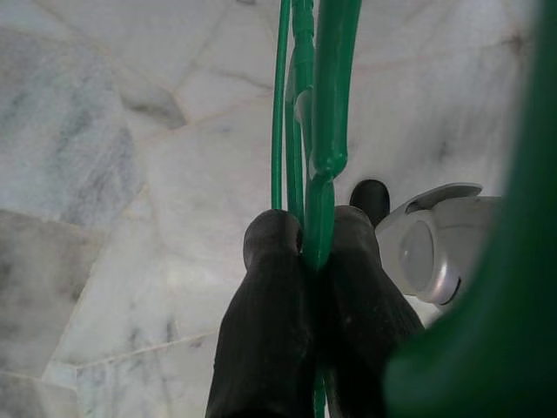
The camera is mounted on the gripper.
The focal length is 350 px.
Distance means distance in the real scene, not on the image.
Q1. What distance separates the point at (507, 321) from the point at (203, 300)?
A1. 0.648 m

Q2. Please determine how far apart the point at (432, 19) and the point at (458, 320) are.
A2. 0.625 m

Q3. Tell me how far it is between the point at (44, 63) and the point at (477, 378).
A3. 0.787 m

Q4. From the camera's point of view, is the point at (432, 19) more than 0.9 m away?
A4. No

